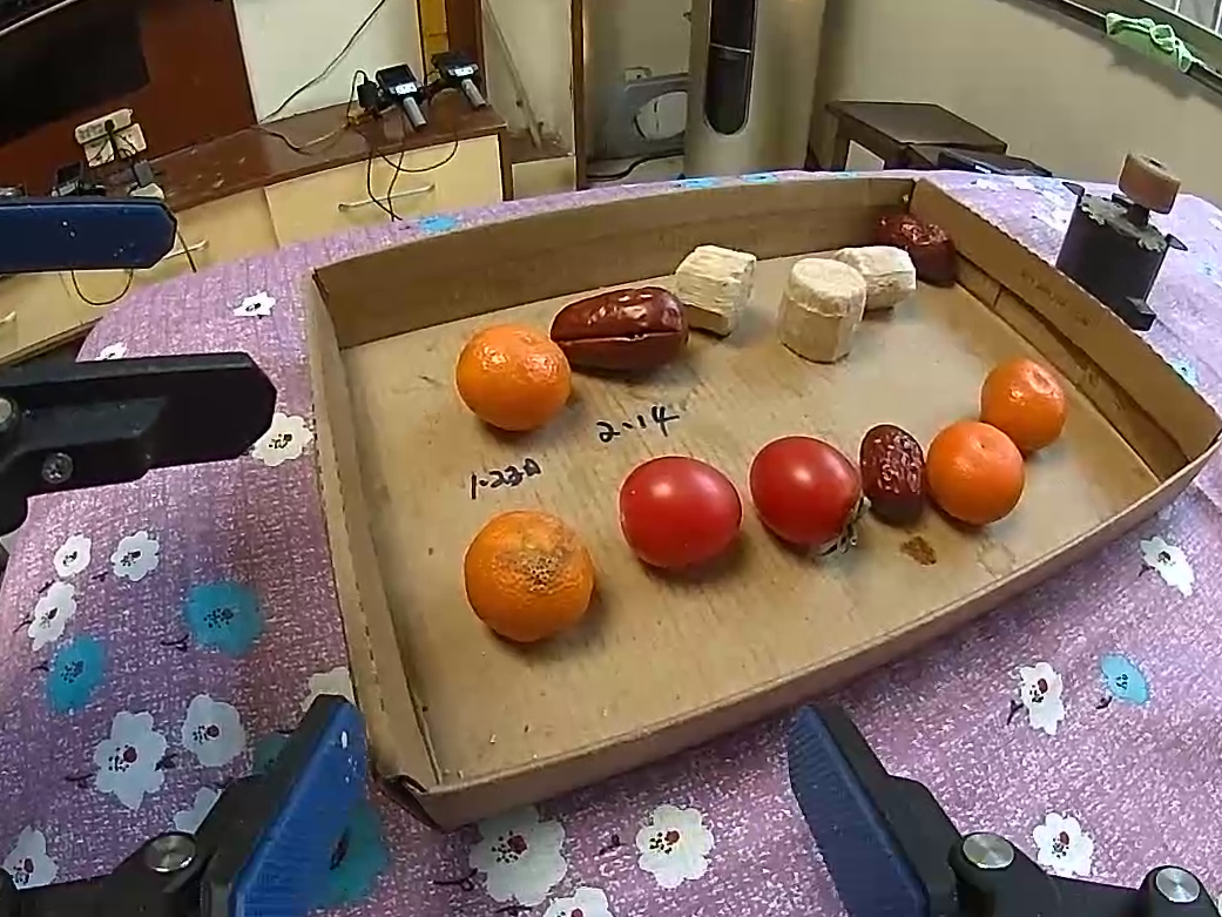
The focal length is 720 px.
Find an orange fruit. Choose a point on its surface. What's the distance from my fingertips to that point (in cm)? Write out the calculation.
Where the fingertips would meet: pixel (579, 717), depth ≈ 12.9 cm
Orange fruit: pixel (525, 564), depth ≈ 17.0 cm
Forward = object depth − fingertip depth = 17.0 − 12.9 = 4.1 cm
Right of the fingertips ≈ -1.3 cm
Down from the fingertips ≈ -2.6 cm
Distance = √(forward² + right² + down²) = √(4.1² + (-1.3)² + (-2.6)²) = 5.0 cm
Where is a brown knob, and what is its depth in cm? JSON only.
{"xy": [1150, 182], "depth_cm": 24.3}
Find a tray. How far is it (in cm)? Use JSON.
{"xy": [479, 723], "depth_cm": 17.3}
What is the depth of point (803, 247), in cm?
31.8
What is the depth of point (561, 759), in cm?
13.2
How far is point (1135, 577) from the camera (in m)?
0.194
